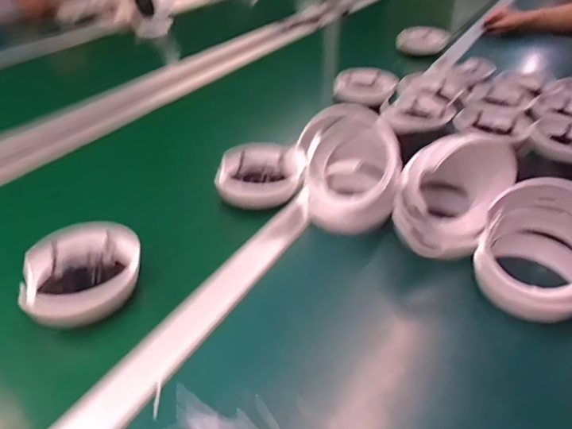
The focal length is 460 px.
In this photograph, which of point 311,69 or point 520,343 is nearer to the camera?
point 520,343

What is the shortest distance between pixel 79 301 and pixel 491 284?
1.410 ft

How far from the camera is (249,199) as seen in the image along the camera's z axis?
62.9 centimetres

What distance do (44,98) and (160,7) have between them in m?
0.952

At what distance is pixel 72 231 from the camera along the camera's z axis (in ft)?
1.690

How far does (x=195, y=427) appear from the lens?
371mm

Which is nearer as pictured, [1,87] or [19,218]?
[19,218]

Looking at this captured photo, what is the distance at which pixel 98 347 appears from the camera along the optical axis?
0.679m

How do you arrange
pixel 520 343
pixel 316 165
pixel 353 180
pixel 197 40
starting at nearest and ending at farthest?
pixel 520 343 < pixel 316 165 < pixel 353 180 < pixel 197 40

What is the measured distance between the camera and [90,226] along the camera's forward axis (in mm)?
520

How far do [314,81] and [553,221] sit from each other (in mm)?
1136

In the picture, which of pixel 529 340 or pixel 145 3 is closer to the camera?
pixel 529 340

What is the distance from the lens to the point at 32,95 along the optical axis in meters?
2.005

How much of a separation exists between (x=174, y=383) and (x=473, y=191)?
0.404 meters

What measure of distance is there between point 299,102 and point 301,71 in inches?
3.93

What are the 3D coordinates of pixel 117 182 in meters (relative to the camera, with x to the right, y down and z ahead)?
(-0.257, -0.049, 0.703)

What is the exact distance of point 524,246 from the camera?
0.552 metres

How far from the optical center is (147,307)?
68.7cm

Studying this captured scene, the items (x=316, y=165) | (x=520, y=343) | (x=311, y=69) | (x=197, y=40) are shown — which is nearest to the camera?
(x=520, y=343)

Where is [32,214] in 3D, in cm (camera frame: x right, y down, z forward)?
(-37.4, 0.1, 68.4)

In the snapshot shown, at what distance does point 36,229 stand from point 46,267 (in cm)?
22.2

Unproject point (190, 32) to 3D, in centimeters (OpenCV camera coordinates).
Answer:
(-39.0, -74.2, 188.3)

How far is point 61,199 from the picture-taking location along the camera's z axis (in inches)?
27.37
